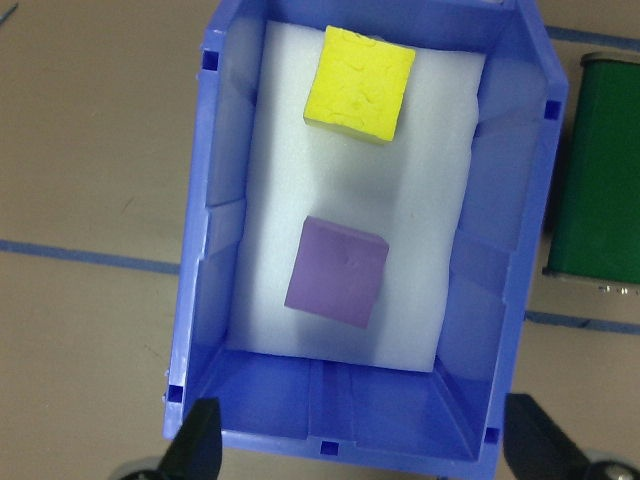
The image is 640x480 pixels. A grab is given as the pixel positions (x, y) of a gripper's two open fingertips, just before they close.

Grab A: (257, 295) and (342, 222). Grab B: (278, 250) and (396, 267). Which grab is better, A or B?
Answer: B

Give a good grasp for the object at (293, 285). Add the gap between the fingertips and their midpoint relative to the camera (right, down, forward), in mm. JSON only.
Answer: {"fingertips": [[281, 255], [387, 282]], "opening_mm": 81, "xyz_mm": [8, 21, 343]}

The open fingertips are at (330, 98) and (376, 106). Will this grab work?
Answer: No

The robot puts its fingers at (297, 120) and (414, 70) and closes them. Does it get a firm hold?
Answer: Yes

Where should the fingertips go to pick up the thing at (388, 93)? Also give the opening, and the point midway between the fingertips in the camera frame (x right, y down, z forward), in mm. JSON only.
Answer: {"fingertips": [[300, 78], [411, 110]], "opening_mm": 82, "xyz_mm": [23, -104, 328]}

